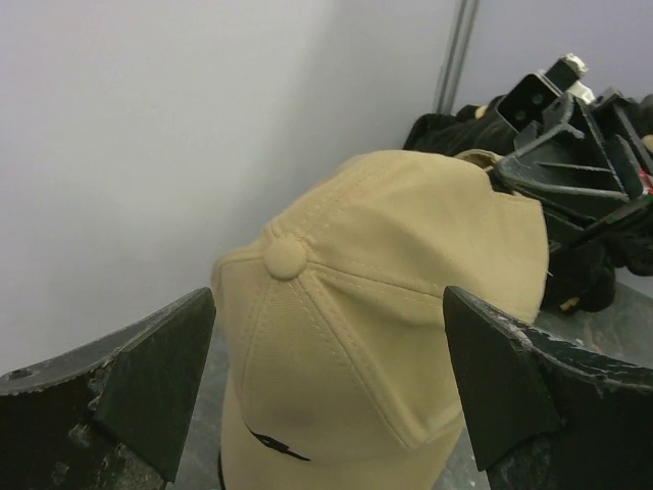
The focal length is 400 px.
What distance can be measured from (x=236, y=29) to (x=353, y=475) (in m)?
0.400

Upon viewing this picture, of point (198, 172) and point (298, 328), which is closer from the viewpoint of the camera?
point (298, 328)

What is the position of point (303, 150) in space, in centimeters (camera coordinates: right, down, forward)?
(-4.0, -13.0, 55.1)

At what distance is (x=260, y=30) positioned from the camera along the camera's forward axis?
414mm

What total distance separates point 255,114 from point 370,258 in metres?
0.352

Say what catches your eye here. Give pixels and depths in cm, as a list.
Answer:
- tan cap (357, 338): 16.0 cm

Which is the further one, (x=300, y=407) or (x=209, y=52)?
(x=209, y=52)

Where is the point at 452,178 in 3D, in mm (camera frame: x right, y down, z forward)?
(57, -31, 189)

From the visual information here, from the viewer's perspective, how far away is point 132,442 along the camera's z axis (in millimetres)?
87

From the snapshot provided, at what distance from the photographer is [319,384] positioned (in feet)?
0.553

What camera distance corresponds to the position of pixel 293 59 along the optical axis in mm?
462

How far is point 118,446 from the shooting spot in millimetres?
81

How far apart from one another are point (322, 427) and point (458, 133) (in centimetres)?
52.8

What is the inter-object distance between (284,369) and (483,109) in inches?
24.63

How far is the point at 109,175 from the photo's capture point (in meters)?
0.370

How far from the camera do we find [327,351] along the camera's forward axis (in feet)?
0.531

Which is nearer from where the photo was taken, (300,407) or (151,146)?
(300,407)

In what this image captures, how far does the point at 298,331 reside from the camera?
163 mm
